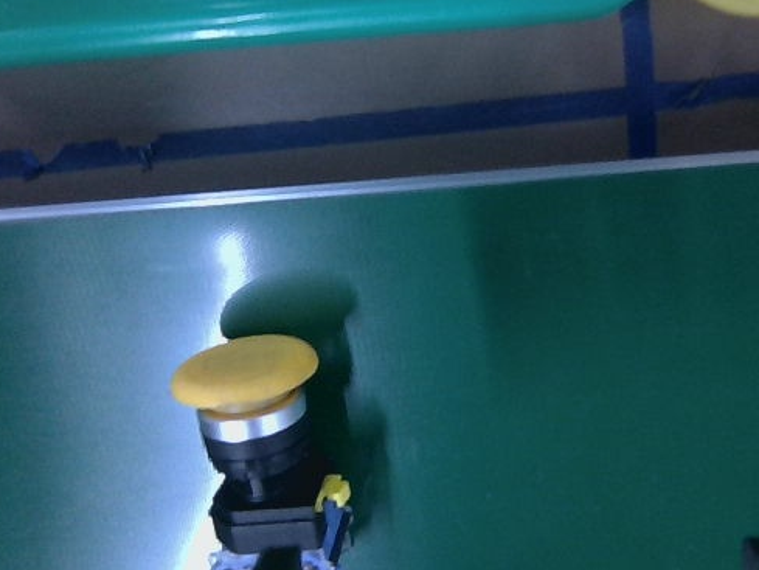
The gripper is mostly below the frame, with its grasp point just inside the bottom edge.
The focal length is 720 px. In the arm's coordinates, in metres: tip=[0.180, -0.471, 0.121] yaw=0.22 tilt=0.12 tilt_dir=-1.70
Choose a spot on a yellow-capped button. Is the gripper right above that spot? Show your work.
Yellow-capped button: pixel (246, 375)
Where the gripper would land: (511, 445)
Gap right in the picture: about -0.070 m
Gap up in the picture: about 0.032 m
Picture right, in the arm's axes = (cos(yaw), sin(yaw)) = (cos(0.22), sin(0.22)) = (0.976, 0.218)
Picture up, in the arm's axes = (-sin(yaw), cos(yaw)) = (-0.218, 0.976)
Move = gap right * picture right + gap up * picture up = -0.070 * (0.976, 0.218) + 0.032 * (-0.218, 0.976) = (-0.075, 0.016) m
Target = tip + move = (0.180, -0.471) + (-0.075, 0.016) = (0.105, -0.455) m
Length of the move = sqrt((-0.075)^2 + 0.016^2) = 0.077 m
Lined up (within 0.02 m)? 0.077 >= 0.02, so no
